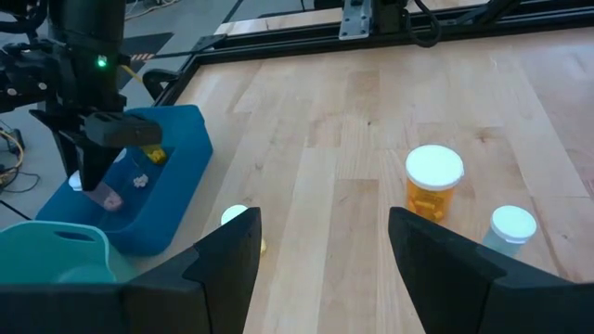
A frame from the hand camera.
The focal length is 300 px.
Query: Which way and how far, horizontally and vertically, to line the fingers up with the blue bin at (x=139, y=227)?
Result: 6.4 in to the left, then 3.7 in down.
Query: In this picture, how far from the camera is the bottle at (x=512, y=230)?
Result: About 8.2 in.
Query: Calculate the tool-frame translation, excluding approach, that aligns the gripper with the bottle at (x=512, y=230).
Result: 5.4 in to the right, then 2.2 in down.
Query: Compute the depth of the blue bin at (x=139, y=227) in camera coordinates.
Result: About 11.2 in.
